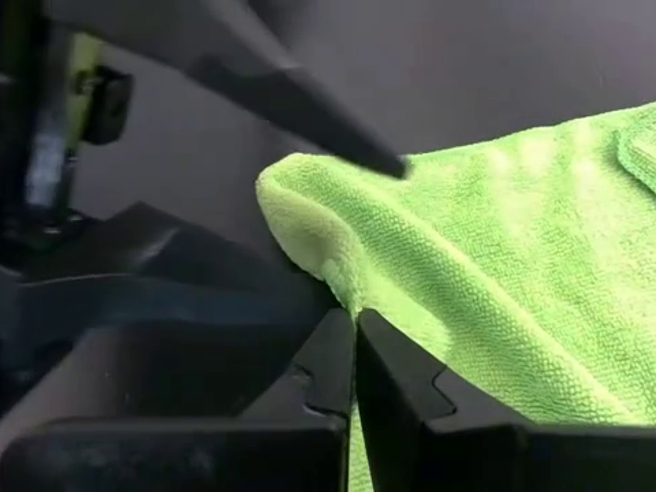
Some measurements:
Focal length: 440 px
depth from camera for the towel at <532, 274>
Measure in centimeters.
Estimated at 19.0 cm.

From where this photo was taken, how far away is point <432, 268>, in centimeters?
17.8 cm from the camera.

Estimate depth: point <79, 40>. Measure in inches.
I'd estimate 4.0 in.

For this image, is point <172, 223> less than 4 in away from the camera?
Nope

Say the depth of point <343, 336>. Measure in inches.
Approximately 3.4 in.

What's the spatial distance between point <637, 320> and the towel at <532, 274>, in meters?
Approximately 0.042 m.

